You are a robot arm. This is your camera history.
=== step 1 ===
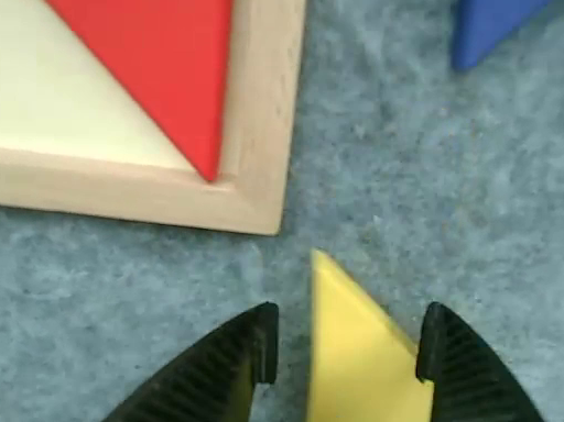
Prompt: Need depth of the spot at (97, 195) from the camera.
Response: 105 millimeters

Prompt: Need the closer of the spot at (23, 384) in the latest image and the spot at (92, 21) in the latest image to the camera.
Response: The spot at (92, 21) in the latest image

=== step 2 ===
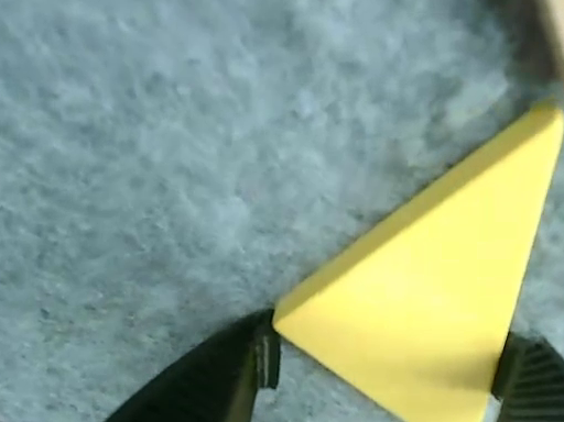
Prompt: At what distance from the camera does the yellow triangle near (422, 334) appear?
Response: 102 millimeters

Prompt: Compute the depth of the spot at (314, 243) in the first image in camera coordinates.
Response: 118 millimeters

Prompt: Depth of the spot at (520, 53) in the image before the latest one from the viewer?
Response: 97 millimeters

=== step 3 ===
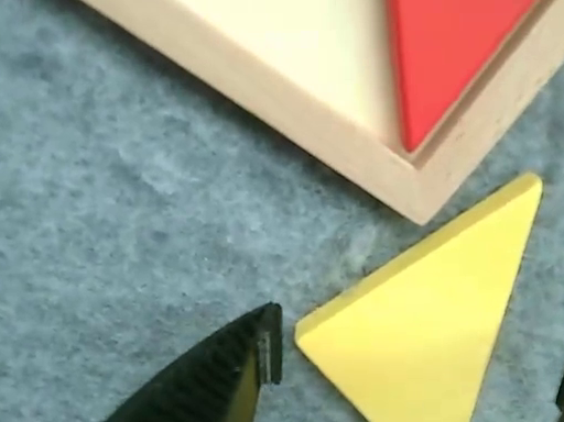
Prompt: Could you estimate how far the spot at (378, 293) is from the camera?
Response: 116 millimeters

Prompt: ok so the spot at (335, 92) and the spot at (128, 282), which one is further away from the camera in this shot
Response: The spot at (128, 282)

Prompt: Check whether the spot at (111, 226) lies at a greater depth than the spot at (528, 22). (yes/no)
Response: Yes

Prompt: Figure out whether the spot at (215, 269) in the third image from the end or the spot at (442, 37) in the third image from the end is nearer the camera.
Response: The spot at (442, 37) in the third image from the end

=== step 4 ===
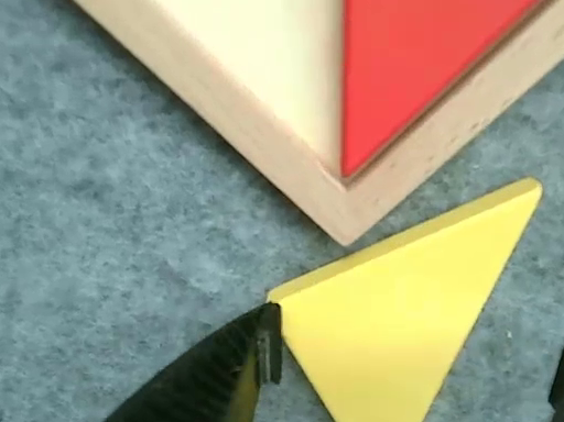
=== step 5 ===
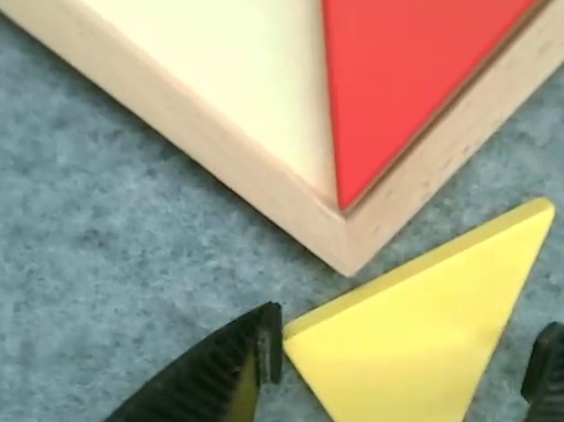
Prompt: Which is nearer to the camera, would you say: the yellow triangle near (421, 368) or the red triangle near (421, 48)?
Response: The red triangle

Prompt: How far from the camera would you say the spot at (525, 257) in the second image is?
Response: 90 millimeters

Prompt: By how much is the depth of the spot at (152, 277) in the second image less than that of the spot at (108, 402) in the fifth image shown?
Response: 25 millimeters

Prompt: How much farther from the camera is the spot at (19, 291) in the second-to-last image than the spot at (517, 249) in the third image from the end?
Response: 22 millimeters

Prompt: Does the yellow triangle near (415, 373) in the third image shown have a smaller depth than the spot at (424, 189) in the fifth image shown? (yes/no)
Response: No

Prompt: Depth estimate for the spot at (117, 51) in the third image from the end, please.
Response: 110 millimeters

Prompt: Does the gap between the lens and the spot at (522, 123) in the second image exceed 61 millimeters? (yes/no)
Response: Yes

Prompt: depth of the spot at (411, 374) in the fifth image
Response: 115 millimeters

